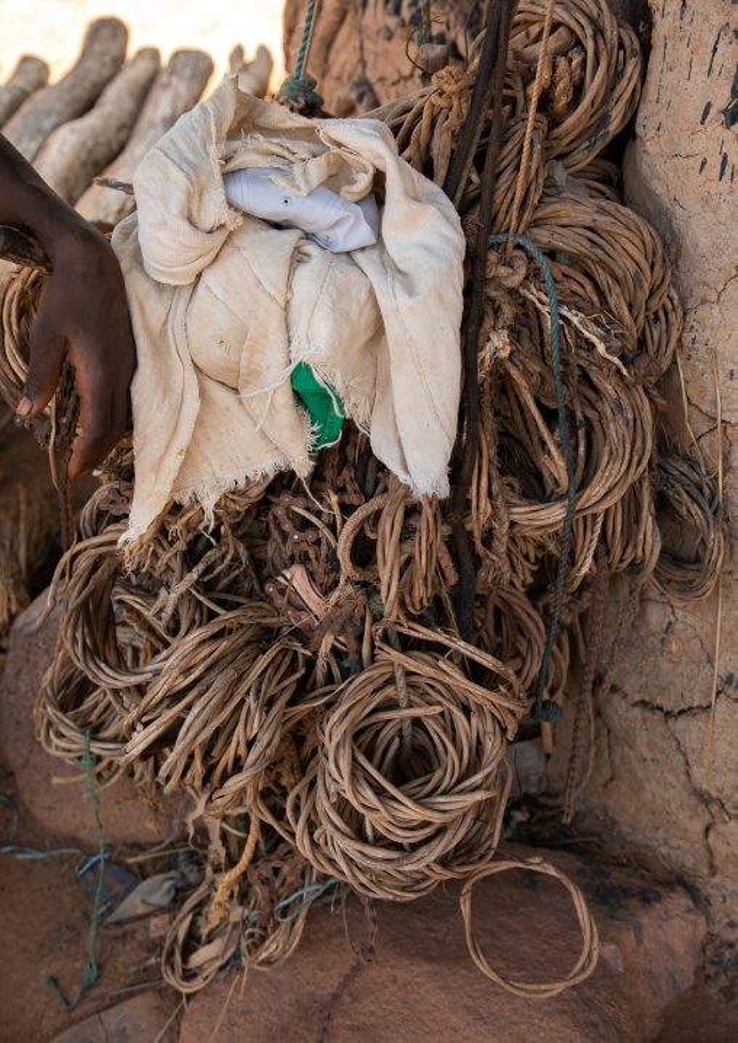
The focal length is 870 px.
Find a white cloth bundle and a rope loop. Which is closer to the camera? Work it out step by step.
White cloth bundle: at (284, 308), depth ≈ 56.6 cm
Rope loop: at (581, 917), depth ≈ 65.4 cm
Depths: 56.6 < 65.4
Answer: white cloth bundle
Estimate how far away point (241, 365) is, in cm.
57.9
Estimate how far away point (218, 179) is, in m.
0.552
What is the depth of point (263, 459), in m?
0.610
